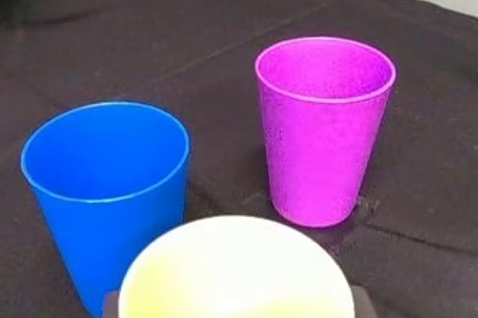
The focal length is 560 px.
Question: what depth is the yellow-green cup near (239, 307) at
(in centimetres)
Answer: 18.3 cm

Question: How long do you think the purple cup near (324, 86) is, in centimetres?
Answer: 9.5 cm

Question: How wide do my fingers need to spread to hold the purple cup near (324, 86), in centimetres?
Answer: 5.2 cm

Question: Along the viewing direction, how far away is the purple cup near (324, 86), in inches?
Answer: 11.9 in

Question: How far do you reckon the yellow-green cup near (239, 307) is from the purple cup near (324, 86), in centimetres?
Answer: 15.5 cm

